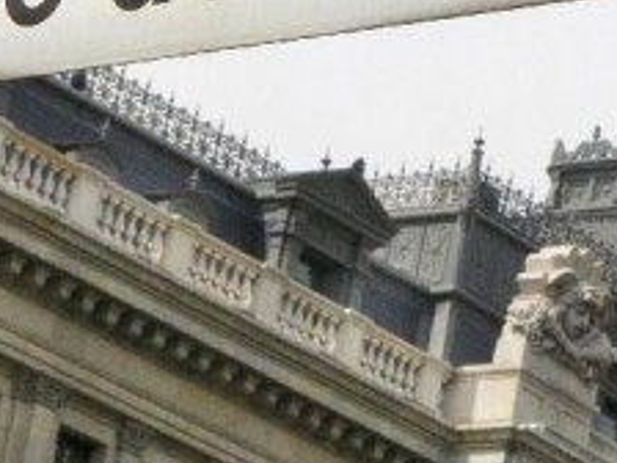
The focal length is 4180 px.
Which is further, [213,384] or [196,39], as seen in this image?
[213,384]

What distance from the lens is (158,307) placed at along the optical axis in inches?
1844

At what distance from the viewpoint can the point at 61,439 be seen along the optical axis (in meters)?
46.7

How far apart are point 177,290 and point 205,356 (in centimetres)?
106

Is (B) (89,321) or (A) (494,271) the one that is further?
(A) (494,271)

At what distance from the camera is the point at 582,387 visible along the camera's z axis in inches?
2047

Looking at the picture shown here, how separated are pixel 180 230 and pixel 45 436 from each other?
298 centimetres

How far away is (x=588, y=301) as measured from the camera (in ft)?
171

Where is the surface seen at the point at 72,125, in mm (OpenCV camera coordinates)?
(-2780, -1252, 49450)

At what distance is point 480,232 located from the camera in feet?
185

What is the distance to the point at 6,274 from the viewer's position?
149ft

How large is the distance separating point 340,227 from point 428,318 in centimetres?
325

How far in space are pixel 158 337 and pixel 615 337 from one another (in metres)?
11.8

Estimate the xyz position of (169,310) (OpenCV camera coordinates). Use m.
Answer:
(-1.56, 0.88, 46.96)

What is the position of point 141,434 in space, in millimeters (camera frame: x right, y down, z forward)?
(-1889, 2295, 47467)

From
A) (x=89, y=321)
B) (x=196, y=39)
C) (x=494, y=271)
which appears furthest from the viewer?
(x=494, y=271)

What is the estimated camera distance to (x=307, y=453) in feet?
163

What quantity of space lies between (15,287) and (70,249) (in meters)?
0.73

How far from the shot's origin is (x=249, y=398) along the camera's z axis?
48470mm

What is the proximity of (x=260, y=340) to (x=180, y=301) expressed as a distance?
1.32m

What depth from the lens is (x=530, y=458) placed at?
50.6 metres

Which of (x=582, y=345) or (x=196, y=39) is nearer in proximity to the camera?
(x=196, y=39)

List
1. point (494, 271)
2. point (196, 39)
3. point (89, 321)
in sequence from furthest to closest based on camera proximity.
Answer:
1. point (494, 271)
2. point (89, 321)
3. point (196, 39)
